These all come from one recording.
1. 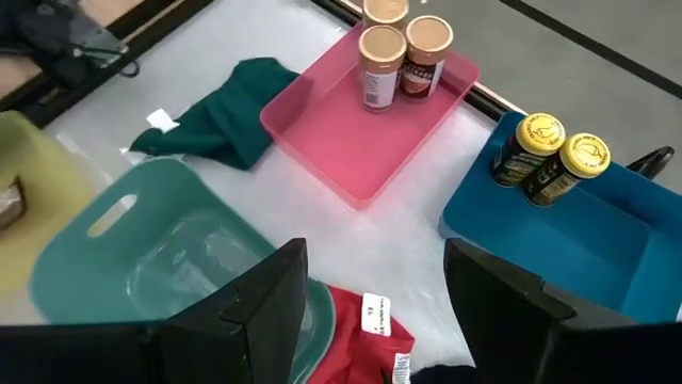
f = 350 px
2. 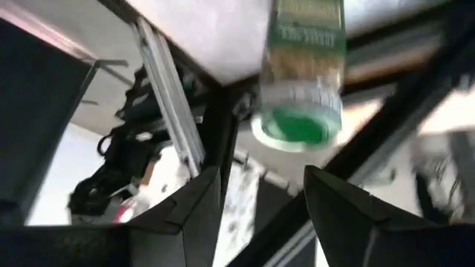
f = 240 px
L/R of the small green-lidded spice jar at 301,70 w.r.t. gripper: Right
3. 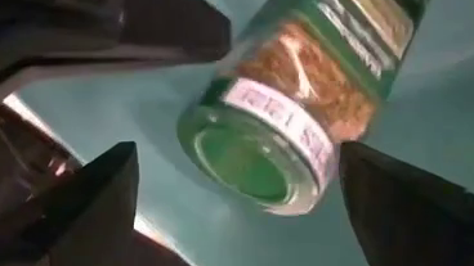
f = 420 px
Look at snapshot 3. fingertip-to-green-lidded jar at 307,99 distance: 0.9 inches
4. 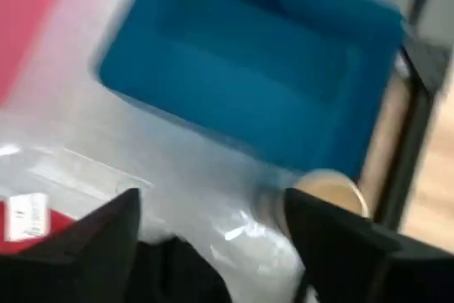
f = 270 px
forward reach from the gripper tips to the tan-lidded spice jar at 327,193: 3.2 inches
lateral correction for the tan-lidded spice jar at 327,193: Right
